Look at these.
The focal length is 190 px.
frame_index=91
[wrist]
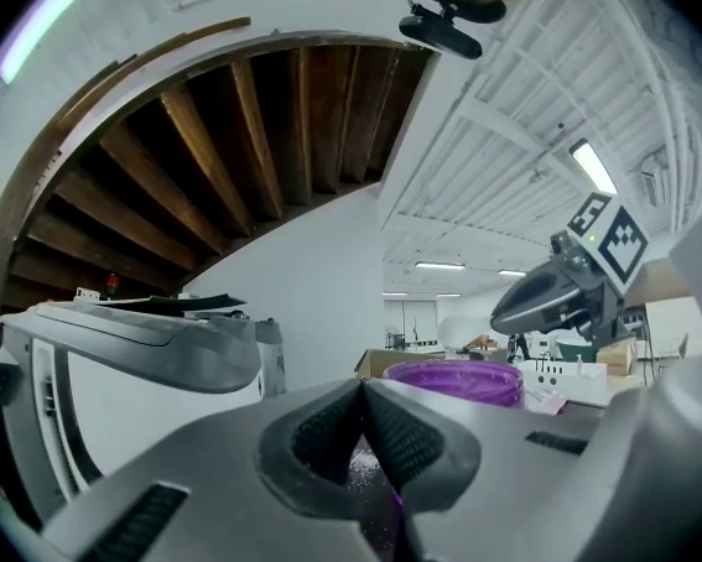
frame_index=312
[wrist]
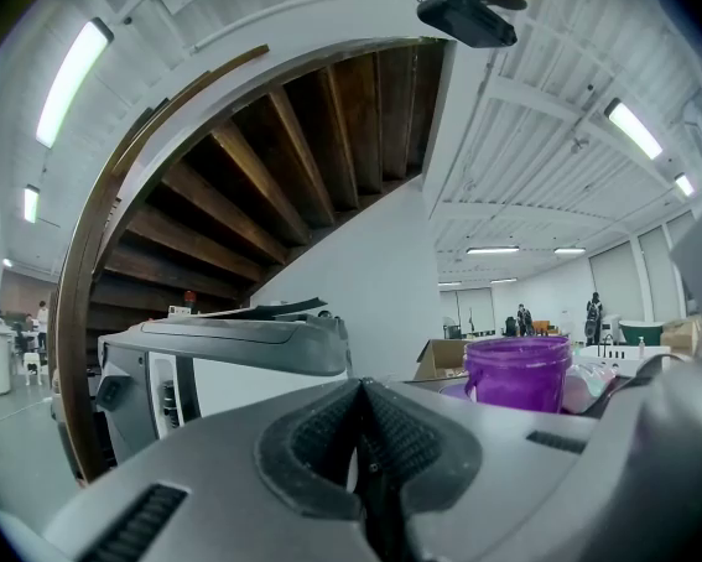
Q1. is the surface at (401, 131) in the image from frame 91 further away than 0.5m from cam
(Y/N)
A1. Y

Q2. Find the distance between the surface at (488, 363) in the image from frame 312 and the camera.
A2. 0.19m

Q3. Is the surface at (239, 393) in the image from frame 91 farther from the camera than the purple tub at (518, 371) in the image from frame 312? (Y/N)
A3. Y

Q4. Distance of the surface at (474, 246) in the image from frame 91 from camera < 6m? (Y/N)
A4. Y

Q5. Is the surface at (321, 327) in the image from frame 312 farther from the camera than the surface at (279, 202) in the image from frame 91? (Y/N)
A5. N

